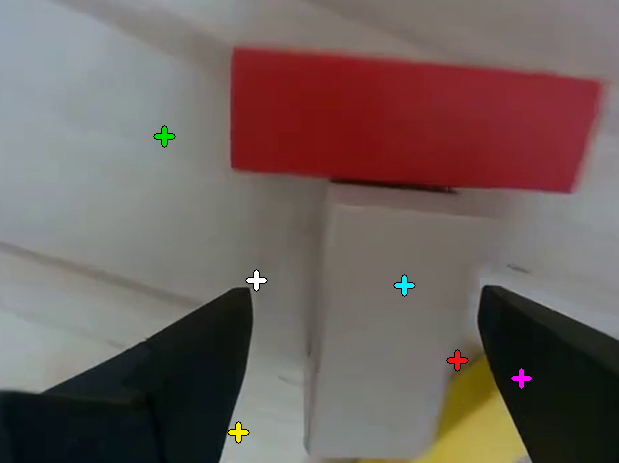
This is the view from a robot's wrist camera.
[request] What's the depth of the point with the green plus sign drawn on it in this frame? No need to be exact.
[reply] Estimated at 0.11 meters.
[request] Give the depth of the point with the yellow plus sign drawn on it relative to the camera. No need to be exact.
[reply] I'd estimate 0.14 meters.
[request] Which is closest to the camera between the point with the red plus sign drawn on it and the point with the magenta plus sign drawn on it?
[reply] The point with the magenta plus sign drawn on it is closest.
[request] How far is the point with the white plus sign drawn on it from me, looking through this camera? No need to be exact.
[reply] About 0.12 meters from the camera.
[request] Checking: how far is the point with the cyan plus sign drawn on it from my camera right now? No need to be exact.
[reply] Close to 0.09 meters.
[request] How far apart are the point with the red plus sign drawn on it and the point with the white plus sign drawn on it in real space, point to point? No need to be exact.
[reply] I'd say 0.07 meters.
